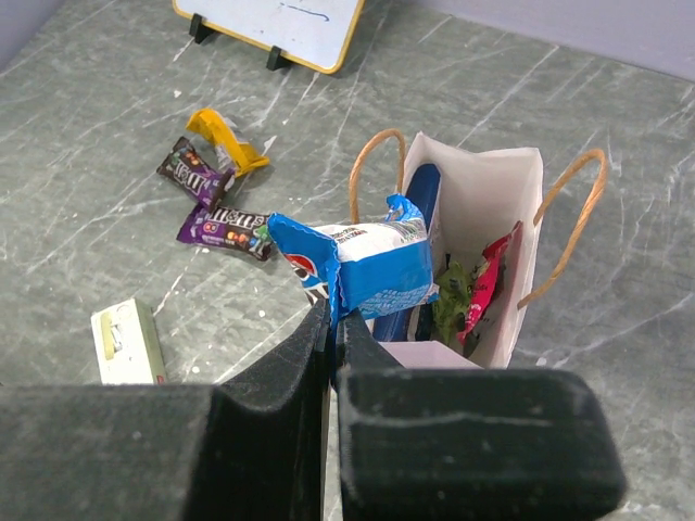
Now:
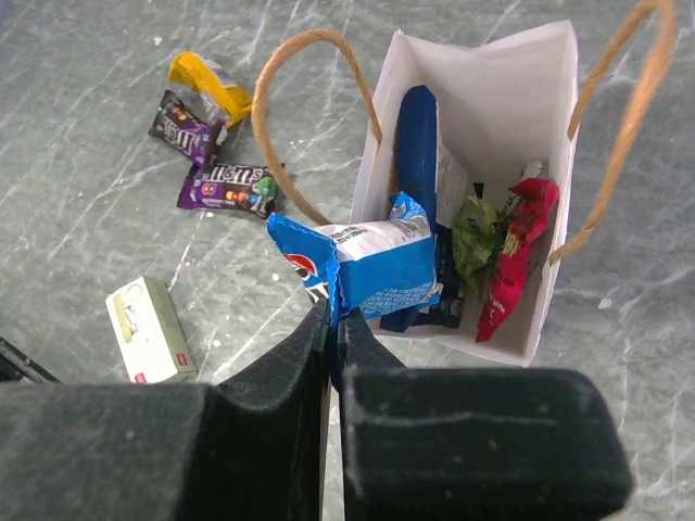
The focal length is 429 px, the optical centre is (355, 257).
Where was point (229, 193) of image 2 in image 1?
[231, 234]
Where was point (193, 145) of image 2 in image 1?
[203, 188]
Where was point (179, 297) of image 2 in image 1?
[163, 323]
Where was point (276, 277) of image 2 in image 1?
[262, 313]
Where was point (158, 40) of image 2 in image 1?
[177, 93]
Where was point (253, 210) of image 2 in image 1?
[251, 251]
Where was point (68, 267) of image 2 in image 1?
[49, 283]
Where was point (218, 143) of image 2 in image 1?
[225, 189]
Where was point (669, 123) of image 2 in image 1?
[592, 227]
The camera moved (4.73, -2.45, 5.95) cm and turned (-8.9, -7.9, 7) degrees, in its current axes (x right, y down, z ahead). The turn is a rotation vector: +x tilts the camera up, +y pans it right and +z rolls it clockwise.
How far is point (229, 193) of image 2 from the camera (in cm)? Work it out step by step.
Match in image 1: (231, 234)
Lens distortion: small
With the camera's turn undone = (231, 234) rotated by (8.9, 7.9, -7) degrees = (285, 180)
Shift in x = 285 − 229 = 56 px
Pixels from centre = 285 − 355 = -70 px
Depth = (focal length × move right − pixels from centre × move ahead) ÷ shift = (429 × 4.73 − (-70) × 5.95) ÷ 56 = (2029.17 − (-416.5)) ÷ 56 = 2445.67 ÷ 56 = 43.7 cm
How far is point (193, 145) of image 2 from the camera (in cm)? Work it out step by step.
Match in image 1: (203, 188)
Lens distortion: small
With the camera's turn undone = (203, 188) rotated by (8.9, 7.9, -7) degrees = (252, 137)
Shift in x = 252 − 193 = 59 px
Pixels from centre = 252 − 355 = -103 px
Depth = (focal length × move right − pixels from centre × move ahead) ÷ shift = (429 × 4.73 − (-103) × 5.95) ÷ 59 = (2029.17 − (-612.85)) ÷ 59 = 2642.02 ÷ 59 = 44.8 cm
